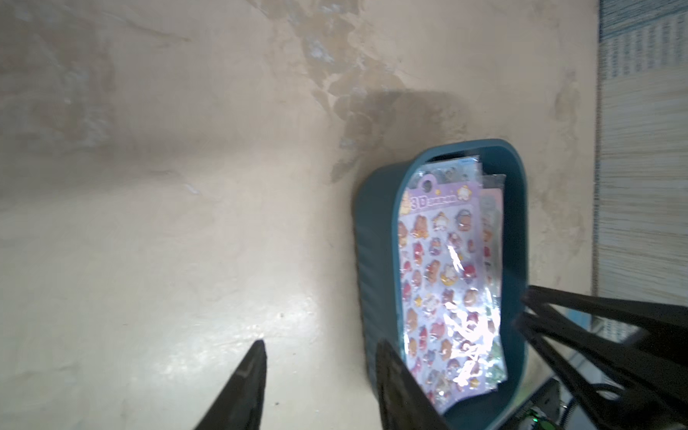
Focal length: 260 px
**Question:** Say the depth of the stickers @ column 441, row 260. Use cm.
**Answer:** around 23.7 cm

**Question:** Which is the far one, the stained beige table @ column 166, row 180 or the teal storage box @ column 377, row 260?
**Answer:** the teal storage box

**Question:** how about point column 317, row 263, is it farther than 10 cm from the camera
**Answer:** yes

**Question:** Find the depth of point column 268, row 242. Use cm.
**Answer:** around 19.3 cm

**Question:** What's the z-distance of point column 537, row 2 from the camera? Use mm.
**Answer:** around 345 mm

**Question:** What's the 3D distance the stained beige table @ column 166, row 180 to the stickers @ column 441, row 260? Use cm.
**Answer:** around 22.2 cm

